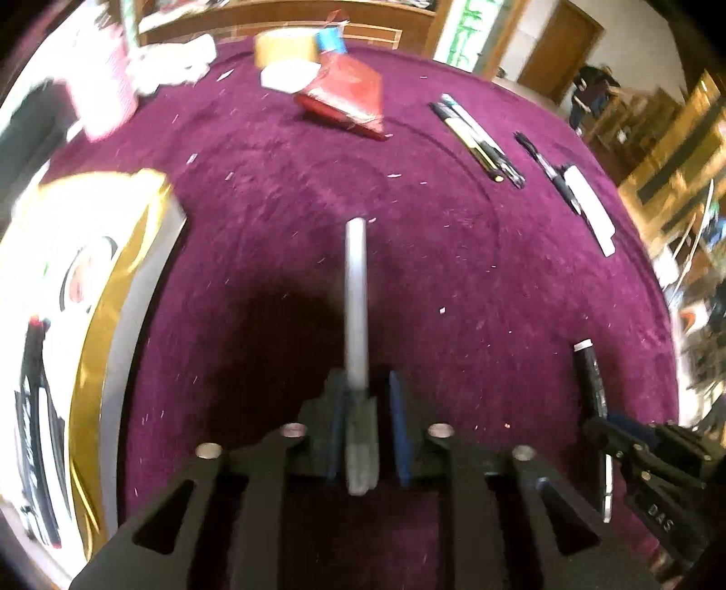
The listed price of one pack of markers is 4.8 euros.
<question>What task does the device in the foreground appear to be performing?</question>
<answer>It appears to be picking up or positioning a slender object with its gripper.</answer>
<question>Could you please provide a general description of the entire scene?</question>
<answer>A dark gripper reaches over a surface covered in purple fabric, with a slender pale object between its fingers. Several pens or markers, a shiny red packet and a yellowish roll lie around the surface, and an open container stands at the left. A room with wooden furnishings and a doorway is visible in the background.</answer>
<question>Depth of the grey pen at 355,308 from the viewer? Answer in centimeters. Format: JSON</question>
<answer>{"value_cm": 13.1}</answer>
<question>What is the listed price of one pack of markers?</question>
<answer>The listed price of one pack of markers is 4.8 euros.</answer>
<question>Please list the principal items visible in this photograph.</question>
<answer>Gripper, pens or markers, cloth-covered table, open container, red packet, roll of tape</answer>
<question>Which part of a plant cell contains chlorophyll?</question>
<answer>The chloroplast</answer>
